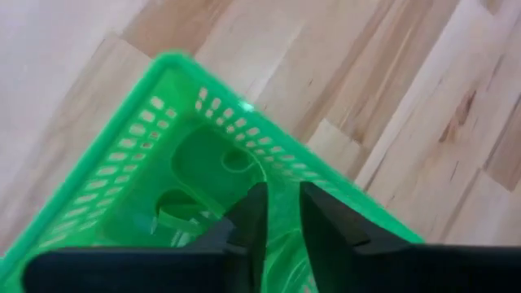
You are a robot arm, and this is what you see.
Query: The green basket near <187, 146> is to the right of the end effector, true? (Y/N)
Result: N
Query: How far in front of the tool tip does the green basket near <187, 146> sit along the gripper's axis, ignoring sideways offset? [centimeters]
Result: 4.7 cm
